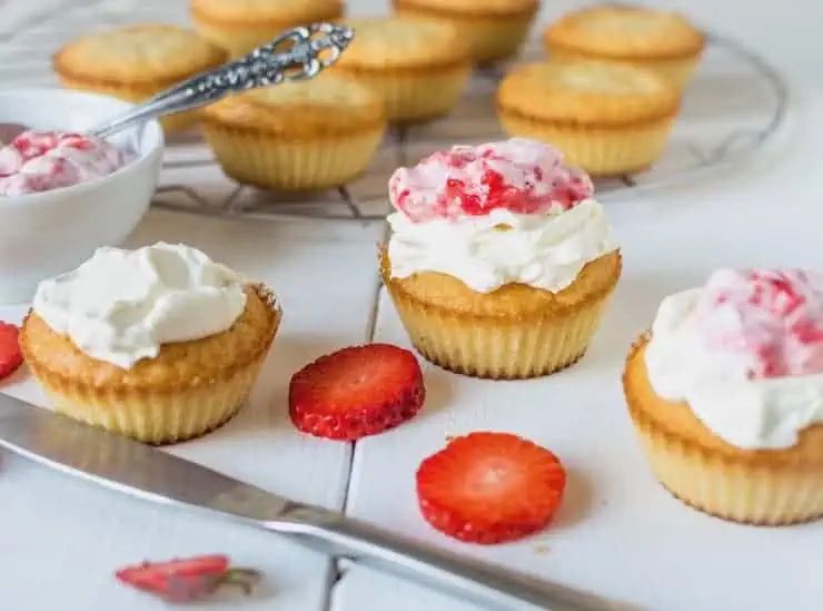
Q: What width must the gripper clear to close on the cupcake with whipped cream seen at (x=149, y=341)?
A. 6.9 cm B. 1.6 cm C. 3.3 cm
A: A
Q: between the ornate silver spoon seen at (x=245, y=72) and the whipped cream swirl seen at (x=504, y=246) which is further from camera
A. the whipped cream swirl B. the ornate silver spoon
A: B
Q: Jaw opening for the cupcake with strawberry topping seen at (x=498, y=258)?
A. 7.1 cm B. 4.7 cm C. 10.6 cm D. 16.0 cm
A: A
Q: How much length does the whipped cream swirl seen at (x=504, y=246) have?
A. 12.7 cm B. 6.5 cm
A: B
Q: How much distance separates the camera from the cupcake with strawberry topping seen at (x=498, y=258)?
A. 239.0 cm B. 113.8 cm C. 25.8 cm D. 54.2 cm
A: D
